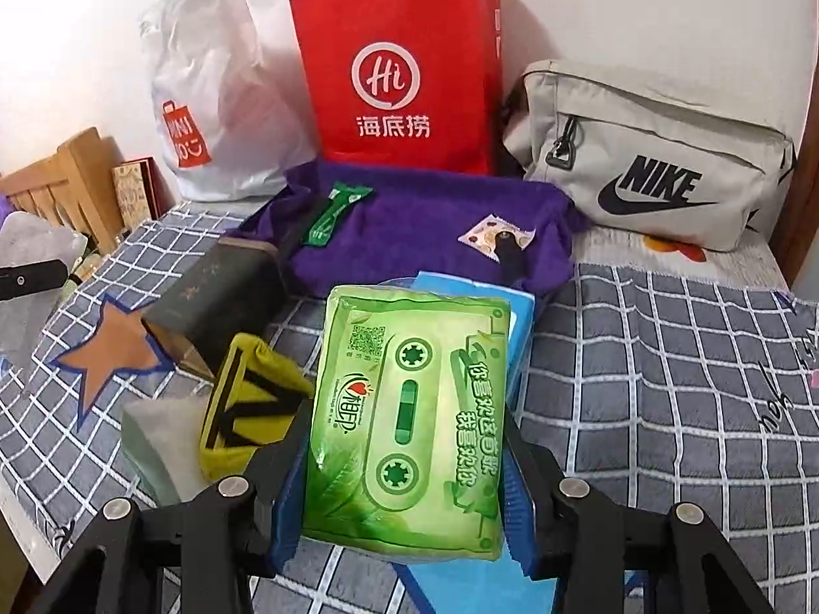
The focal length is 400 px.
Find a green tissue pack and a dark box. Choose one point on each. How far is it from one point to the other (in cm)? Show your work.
Green tissue pack: pixel (409, 419), depth ≈ 9.7 cm
Dark box: pixel (218, 293), depth ≈ 30.4 cm
Offset in the image plane ≈ 15.7 cm
Depth offset = 30.4 − 9.7 = 20.7 cm
Straight-line distance = √(offset in the image plane² + depth offset²) = √(15.7² + 20.7²) = 26.0 cm
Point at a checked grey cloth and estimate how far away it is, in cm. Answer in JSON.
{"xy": [690, 373], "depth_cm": 26.8}
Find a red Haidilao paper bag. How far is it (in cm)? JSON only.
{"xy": [402, 71], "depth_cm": 40.2}
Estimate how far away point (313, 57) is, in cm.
42.3
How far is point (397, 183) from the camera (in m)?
0.491
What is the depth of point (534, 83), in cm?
38.3
